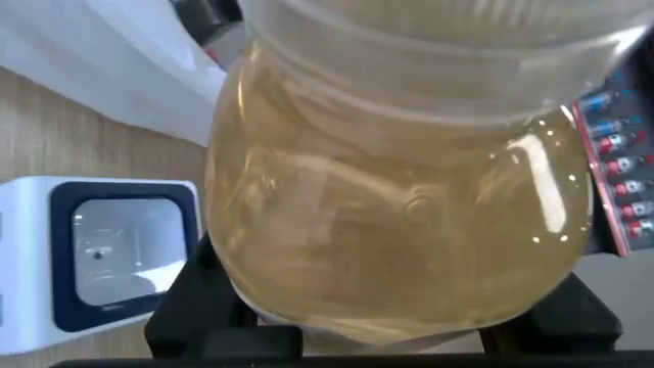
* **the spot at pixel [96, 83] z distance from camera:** 0.249m
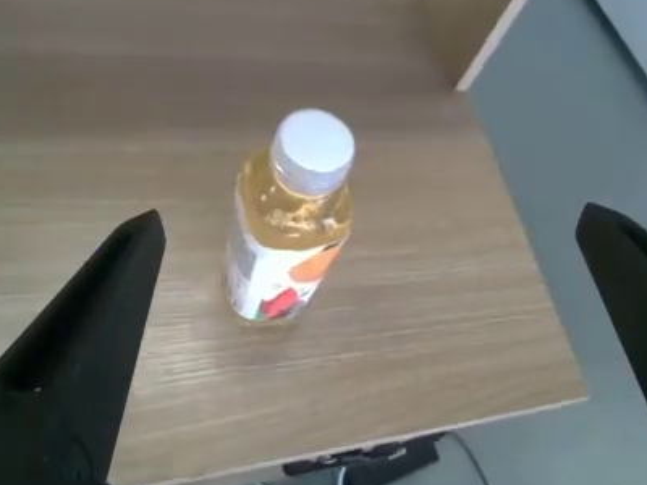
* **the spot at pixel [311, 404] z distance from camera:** 0.386m
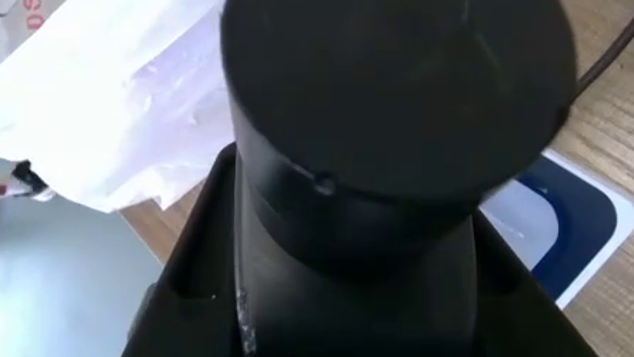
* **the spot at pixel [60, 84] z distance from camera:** 0.213m
